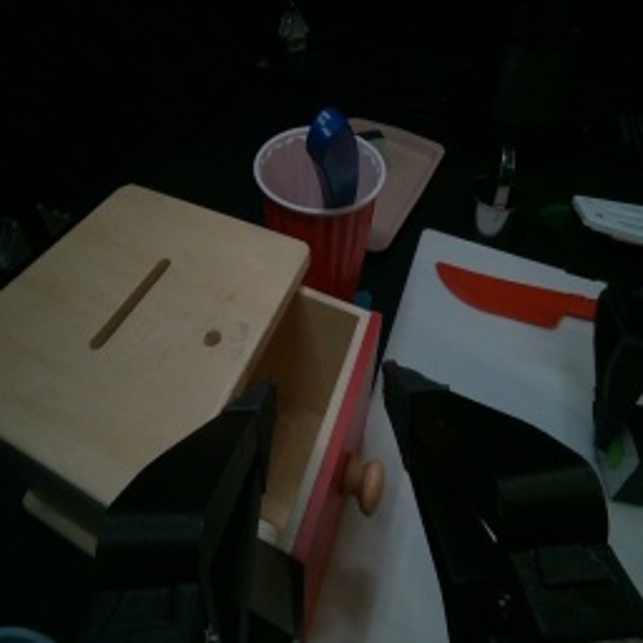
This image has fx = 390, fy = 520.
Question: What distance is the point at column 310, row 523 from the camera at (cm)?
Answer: 15.2 cm

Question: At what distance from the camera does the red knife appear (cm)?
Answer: 34.8 cm

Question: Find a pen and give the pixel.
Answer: Pen not found

